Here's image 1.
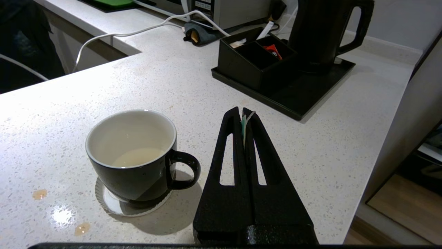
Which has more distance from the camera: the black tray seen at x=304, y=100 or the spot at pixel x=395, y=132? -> spot at pixel x=395, y=132
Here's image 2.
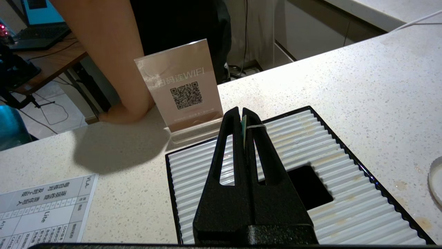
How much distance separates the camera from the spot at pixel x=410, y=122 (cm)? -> 33.9
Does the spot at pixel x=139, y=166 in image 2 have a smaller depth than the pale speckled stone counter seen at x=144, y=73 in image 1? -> yes
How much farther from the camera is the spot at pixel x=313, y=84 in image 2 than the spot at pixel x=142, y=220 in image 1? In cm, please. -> 16.6
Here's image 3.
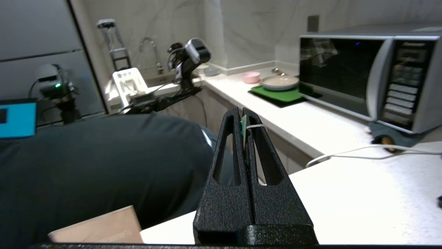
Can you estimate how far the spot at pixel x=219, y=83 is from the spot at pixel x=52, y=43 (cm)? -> 96.7
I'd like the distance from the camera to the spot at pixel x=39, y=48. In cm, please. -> 125.4
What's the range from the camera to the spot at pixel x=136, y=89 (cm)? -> 125.5
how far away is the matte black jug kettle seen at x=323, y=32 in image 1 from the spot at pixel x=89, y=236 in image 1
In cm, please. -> 57.9
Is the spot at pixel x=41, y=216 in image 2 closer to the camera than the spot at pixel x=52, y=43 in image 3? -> yes
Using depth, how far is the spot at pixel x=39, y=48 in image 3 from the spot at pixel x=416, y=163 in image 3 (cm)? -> 173.0
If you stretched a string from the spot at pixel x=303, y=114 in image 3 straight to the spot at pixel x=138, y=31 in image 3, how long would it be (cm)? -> 144.7
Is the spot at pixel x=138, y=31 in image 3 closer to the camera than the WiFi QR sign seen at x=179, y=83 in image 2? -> no
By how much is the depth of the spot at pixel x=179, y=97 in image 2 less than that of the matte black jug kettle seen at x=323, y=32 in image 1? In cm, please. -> 16.0
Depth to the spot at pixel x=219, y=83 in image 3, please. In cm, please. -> 138.3
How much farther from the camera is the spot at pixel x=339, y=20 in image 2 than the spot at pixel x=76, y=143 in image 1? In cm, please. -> 41.0
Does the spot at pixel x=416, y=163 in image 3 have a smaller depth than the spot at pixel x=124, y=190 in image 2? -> no
